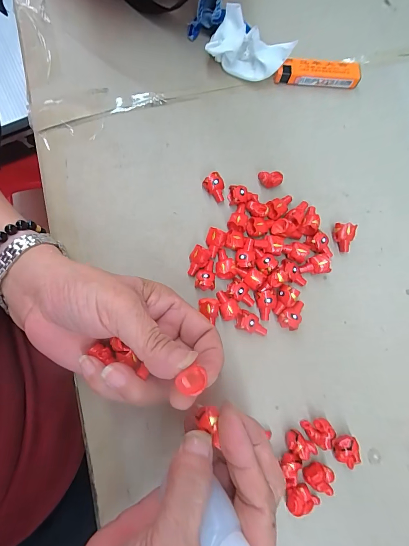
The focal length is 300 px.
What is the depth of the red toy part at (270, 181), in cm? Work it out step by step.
Endpoints: (257, 179), (283, 179)
Real size ≈ 2.3 cm
Apparent size = 283 - 257 = 26 px
Distance = focal length * real size / apparent size = 300 * 2.3 / 26 = 26.5 cm
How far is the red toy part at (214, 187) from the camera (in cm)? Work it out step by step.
Endpoints: (204, 178), (224, 201)
Real size ≈ 2.7 cm
Apparent size = sqrt((224 - 204)^2 + (201 - 178)^2) = 30 px
Distance = focal length * real size / apparent size = 300 * 2.7 / 30 = 27.0 cm
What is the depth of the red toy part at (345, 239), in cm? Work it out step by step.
Endpoints: (344, 223), (344, 253)
Real size ≈ 2.6 cm
Apparent size = 253 - 223 = 30 px
Distance = focal length * real size / apparent size = 300 * 2.6 / 30 = 26.0 cm
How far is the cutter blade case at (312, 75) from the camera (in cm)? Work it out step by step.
Endpoints: (277, 70), (361, 76)
Real size ≈ 8.3 cm
Apparent size = sqrt((361 - 277)^2 + (76 - 70)^2) = 84 px
Distance = focal length * real size / apparent size = 300 * 8.3 / 84 = 29.6 cm
